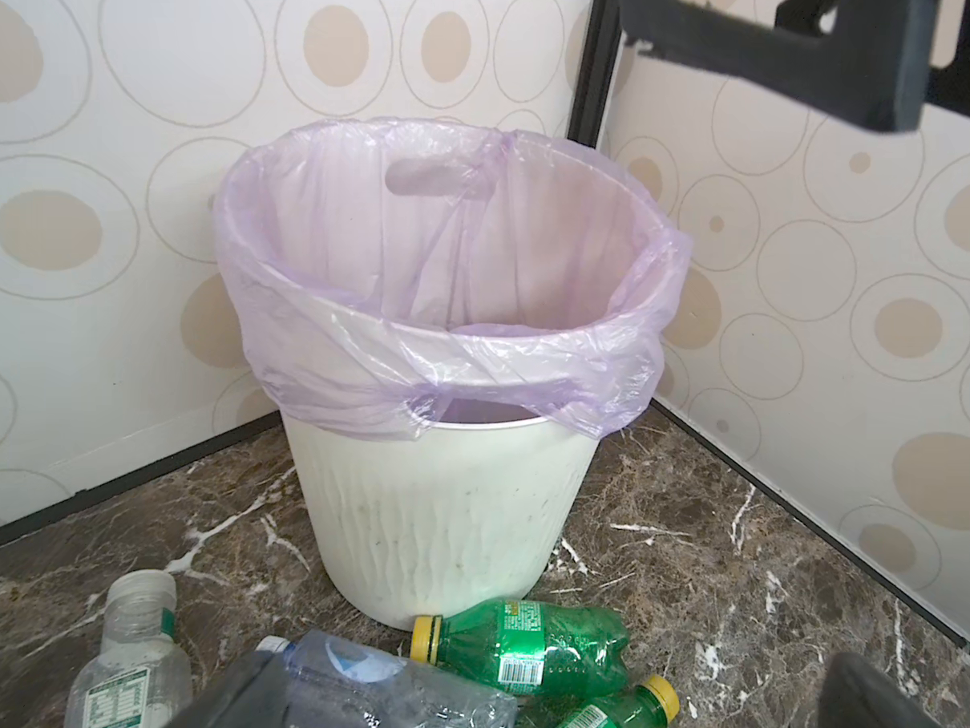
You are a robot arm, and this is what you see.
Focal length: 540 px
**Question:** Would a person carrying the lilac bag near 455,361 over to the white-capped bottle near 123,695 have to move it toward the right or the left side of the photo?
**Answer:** left

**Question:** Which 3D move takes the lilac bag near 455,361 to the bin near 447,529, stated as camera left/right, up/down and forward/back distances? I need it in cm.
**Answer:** left: 2.3 cm, then down: 9.5 cm, then forward: 9.8 cm

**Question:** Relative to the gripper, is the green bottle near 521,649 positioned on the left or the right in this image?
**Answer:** left

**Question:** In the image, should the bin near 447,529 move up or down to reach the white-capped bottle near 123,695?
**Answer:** down

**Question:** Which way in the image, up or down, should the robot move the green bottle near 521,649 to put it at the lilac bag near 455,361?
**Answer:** up

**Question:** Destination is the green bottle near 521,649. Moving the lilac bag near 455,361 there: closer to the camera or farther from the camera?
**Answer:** farther

